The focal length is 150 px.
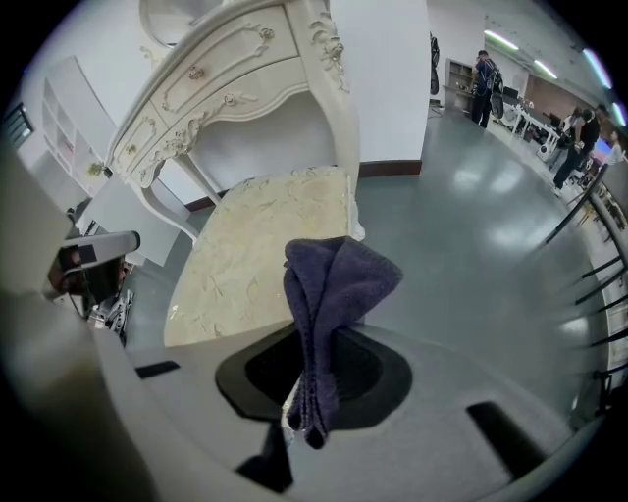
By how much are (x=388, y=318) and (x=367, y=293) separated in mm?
532

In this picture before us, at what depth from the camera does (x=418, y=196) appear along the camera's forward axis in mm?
711

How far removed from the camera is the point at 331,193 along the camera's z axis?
192mm

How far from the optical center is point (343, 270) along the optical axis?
0.331 feet

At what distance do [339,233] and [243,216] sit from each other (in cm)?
14.2

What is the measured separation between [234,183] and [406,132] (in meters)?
1.139

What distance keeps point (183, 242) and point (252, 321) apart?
1326 millimetres

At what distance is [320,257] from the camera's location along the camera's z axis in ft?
0.356

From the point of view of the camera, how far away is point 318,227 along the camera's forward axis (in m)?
0.162

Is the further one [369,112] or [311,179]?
[369,112]

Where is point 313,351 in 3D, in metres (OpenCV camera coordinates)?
(-0.002, 0.072, 0.088)

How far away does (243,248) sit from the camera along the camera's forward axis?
16.9cm

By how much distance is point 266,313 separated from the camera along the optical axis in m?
0.123

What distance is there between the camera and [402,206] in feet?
2.301

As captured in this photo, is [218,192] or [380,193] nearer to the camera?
[380,193]

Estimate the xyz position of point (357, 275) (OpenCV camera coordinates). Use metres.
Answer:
(0.029, 0.020, 0.098)

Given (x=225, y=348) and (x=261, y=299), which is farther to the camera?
(x=261, y=299)

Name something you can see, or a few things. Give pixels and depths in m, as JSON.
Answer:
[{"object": "cloth", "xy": [328, 294], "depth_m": 0.096}]
